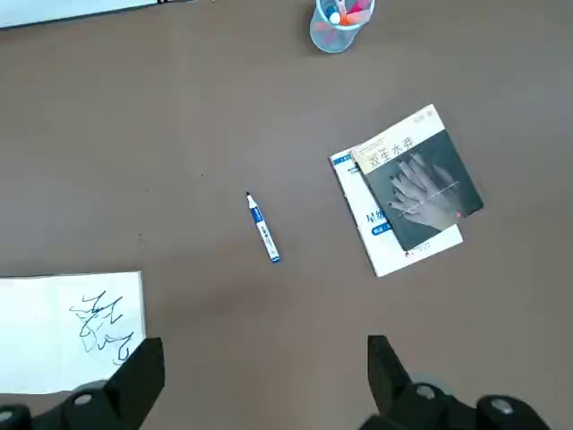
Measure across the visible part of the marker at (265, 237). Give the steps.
True size ~ 13.7 cm
Endpoints: (246, 192), (276, 262)
Size in the image = sqrt((276 - 246)**2 + (262 - 192)**2) = 76 px
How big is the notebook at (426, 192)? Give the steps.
True size ~ 20.9 cm
Endpoints: (390, 127), (446, 228)
Size in the image = sqrt((446 - 390)**2 + (228 - 127)**2) = 115 px
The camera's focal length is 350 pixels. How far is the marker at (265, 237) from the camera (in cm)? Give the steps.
Depth = focal length * true size / size in the image = 350 * 13.7 / 76 = 63.1 cm
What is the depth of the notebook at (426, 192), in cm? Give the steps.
Depth = focal length * true size / size in the image = 350 * 20.9 / 115 = 63.6 cm
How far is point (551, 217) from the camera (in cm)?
65.2
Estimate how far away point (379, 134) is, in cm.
60.7
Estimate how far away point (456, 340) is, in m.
0.659
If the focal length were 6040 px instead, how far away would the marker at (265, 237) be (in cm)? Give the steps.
Depth = focal length * true size / size in the image = 6040 * 13.7 / 76 = 1088.8 cm
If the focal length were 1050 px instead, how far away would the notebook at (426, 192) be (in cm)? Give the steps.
Depth = focal length * true size / size in the image = 1050 * 20.9 / 115 = 190.8 cm
